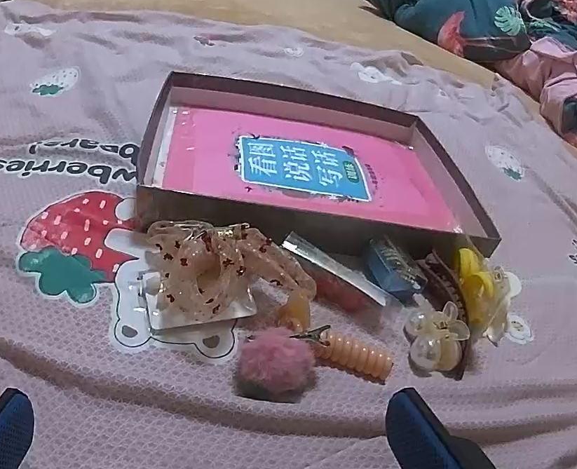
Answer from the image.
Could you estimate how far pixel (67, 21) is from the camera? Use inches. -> about 24.4 in
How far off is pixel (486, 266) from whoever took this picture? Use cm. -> about 30.4 cm
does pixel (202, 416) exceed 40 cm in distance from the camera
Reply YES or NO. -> NO
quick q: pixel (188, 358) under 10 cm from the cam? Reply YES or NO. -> NO
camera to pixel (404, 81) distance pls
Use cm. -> about 70.2 cm
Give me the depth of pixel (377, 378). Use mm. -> about 250 mm
